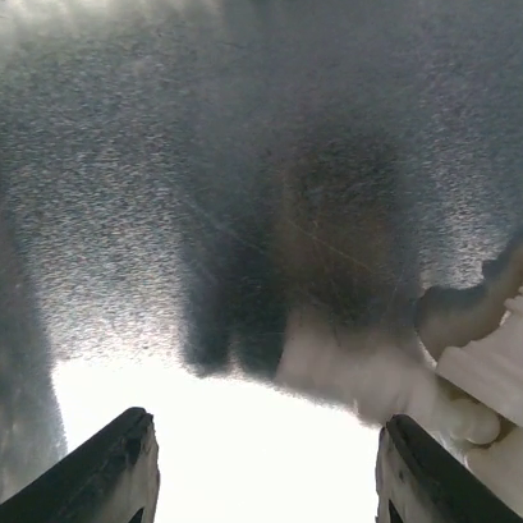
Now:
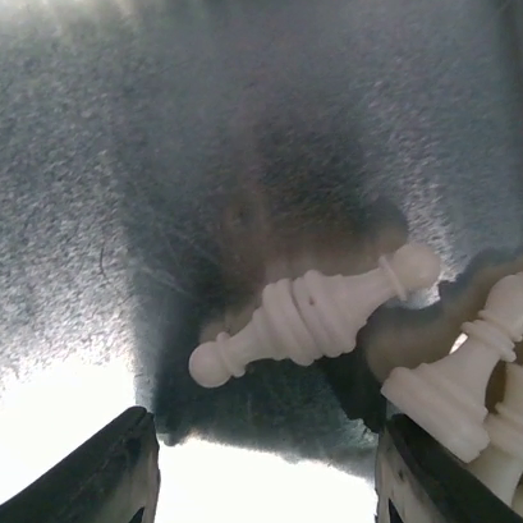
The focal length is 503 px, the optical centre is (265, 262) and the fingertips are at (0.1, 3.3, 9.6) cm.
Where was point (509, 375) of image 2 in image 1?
out of view
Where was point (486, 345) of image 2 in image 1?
out of view
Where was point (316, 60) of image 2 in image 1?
[395, 43]
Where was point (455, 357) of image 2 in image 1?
[502, 332]
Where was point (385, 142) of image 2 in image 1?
[456, 118]
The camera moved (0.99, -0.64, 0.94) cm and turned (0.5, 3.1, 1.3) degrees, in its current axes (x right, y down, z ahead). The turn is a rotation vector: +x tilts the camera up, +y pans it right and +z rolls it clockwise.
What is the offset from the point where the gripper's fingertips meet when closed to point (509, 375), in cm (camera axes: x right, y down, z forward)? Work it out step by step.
In image 1: out of view, so can't triangulate
Estimated depth ≈ 9.0 cm
Right of the camera = (x − centre x) × depth ÷ focal length = (509 − 265) × 9.0 ÷ 503 = 4.4 cm
Down from the camera = (y − centre y) × depth ÷ focal length = (375 − 262) × 9.0 ÷ 503 = 2.0 cm
Offset = (right, down, depth) − fingertips = (4.4, 2.0, 9.0) − (0.1, 3.3, 9.6) = (4.3, -1.3, -0.6) cm
Between the fingers? maybe
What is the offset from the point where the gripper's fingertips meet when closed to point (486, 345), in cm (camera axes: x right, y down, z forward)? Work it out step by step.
In image 1: out of view, so can't triangulate
Estimated depth ≈ 8.8 cm
Right of the camera = (x − centre x) × depth ÷ focal length = (486 − 265) × 8.8 ÷ 503 = 3.9 cm
Down from the camera = (y − centre y) × depth ÷ focal length = (345 − 262) × 8.8 ÷ 503 = 1.5 cm
Offset = (right, down, depth) − fingertips = (3.9, 1.5, 8.8) − (0.1, 3.3, 9.6) = (3.8, -1.8, -0.8) cm
Between the fingers? no
